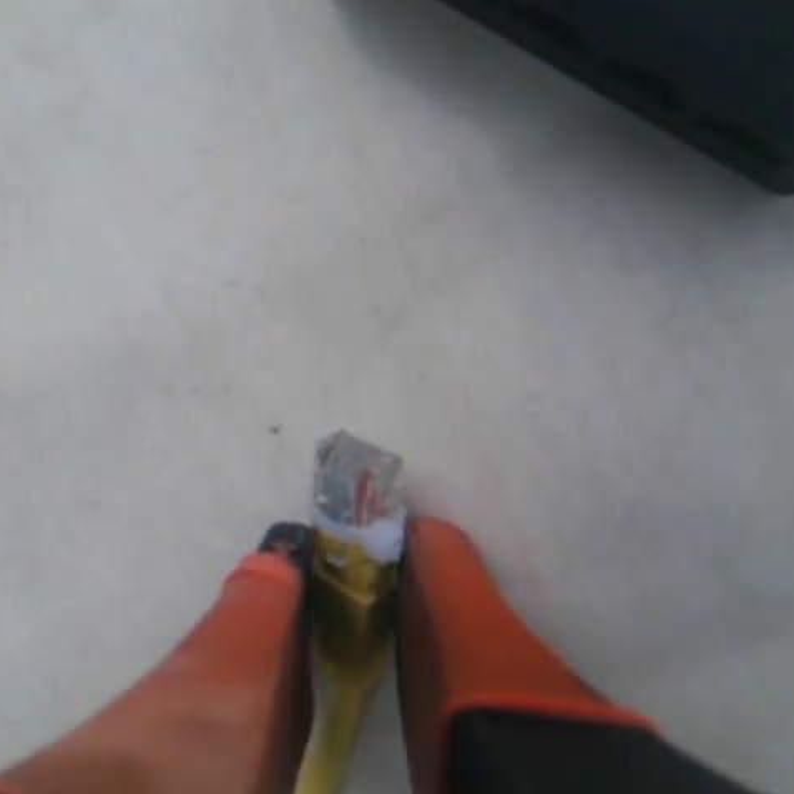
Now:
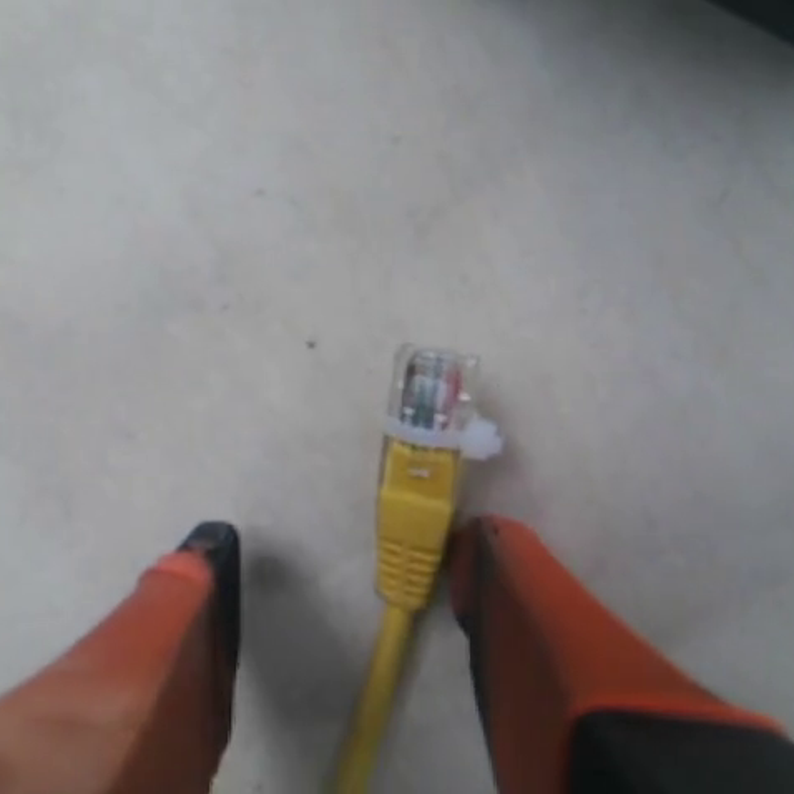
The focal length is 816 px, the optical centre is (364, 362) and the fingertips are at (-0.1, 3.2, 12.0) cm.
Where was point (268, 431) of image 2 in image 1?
[228, 508]
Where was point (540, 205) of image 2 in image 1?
[496, 310]
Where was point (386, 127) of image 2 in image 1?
[353, 230]
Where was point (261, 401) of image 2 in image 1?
[223, 480]
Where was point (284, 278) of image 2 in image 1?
[251, 364]
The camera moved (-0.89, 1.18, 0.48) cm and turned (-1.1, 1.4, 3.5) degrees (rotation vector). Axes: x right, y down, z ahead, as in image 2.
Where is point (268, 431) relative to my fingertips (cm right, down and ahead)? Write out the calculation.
In image 1: (228, 508)
Lens distortion: small
Without the rotation = (228, 508) rotated by (1.1, -1.4, -3.5) degrees = (217, 501)
Parallax in y = 501 - 431 = 70 px
Pixels from centre = 501 - 362 = 139 px
Depth = (focal length × move down - pixels from centre × move ahead) / parallax = (816 × 1.18 - 139 × 0.48) / 70 = (962.88 - 66.72) / 70 = 896.16 / 70 = 12.8 cm
Right of the camera = (x - centre x) × depth / focal length = (268 - 364) × 12.8 / 816 = -1.5 cm
Down from the camera = (y - centre y) × depth / focal length = (431 - 362) × 12.8 / 816 = 1.1 cm
Offset = (right, down, depth) - fingertips = (-1.5, 1.1, 12.8) - (-0.1, 3.2, 12.0) = (-1.4, -2.1, 0.8) cm
Between the fingers? maybe
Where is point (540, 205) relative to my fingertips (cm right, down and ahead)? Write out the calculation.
In image 1: (496, 310)
Lens distortion: small
Without the rotation = (496, 310) rotated by (1.1, -1.4, -3.5) degrees = (472, 287)
Parallax in y = 287 - 205 = 82 px
Pixels from centre = 287 - 362 = -75 px
Depth = (focal length × move down - pixels from centre × move ahead) / parallax = (816 × 1.18 - (-75) × 0.48) / 82 = (962.88 - (-36)) / 82 = 998.88 / 82 = 12.2 cm
Right of the camera = (x - centre x) × depth / focal length = (540 - 364) × 12.2 / 816 = 2.6 cm
Down from the camera = (y - centre y) × depth / focal length = (205 - 362) × 12.2 / 816 = -2.3 cm
Offset = (right, down, depth) - fingertips = (2.6, -2.3, 12.2) - (-0.1, 3.2, 12.0) = (2.7, -5.5, 0.2) cm
Between the fingers? no
